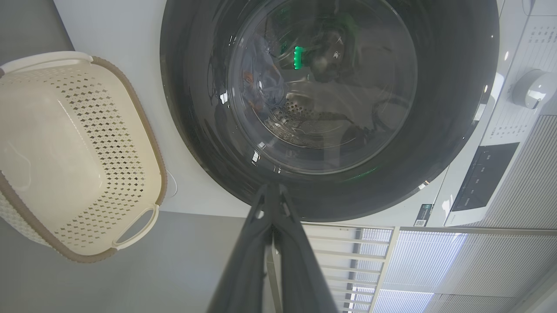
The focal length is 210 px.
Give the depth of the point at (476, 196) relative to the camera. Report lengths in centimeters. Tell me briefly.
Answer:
The point at (476, 196) lies at roughly 37.9 centimeters from the camera.
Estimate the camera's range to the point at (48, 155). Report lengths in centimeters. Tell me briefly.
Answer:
The distance between the lens and the point at (48, 155) is 35.6 centimeters.
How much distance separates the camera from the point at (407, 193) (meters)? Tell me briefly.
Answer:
From the lens, the point at (407, 193) is about 0.347 meters away.
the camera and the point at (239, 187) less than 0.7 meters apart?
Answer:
yes
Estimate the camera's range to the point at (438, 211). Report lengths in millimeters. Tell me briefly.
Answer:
The distance between the lens and the point at (438, 211) is 408 millimeters.
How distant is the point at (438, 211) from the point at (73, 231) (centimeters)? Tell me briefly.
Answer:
As the crow flies, the point at (73, 231) to the point at (438, 211) is 66.8 centimeters.
